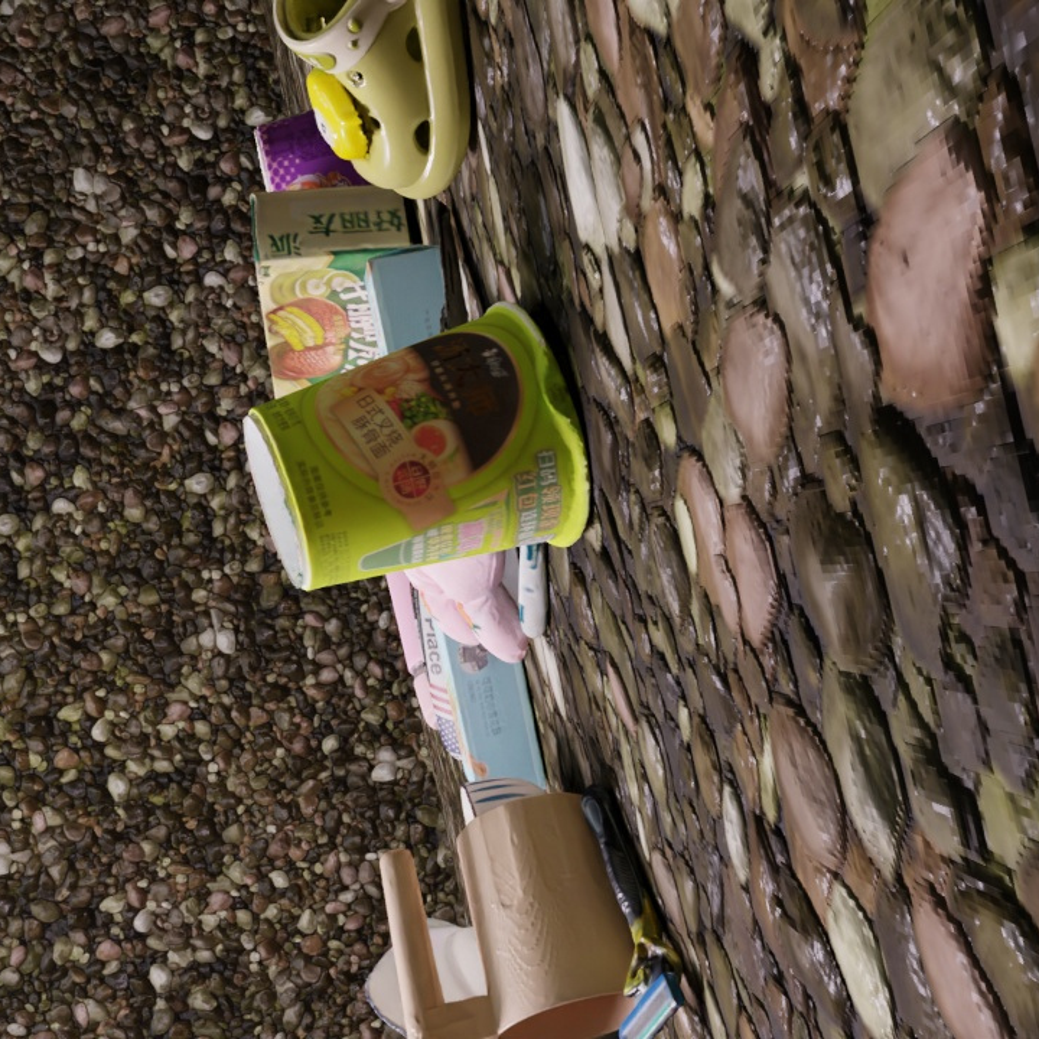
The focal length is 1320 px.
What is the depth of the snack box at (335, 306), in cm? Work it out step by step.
Endpoints: (279, 191), (279, 397)
True span ≈ 16.3 cm
Apparent span = 397 - 191 = 206 px
Depth = focal length × true span / apparent span = 1320 × 16.3 / 206 = 104.4 cm
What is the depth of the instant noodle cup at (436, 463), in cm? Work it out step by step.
Endpoints: (265, 522), (574, 406)
True span ≈ 14.1 cm
Apparent span = √((574 - 265)² + (522 - 406)²) = 330 px
Depth = focal length × true span / apparent span = 1320 × 14.1 / 330 = 56.4 cm
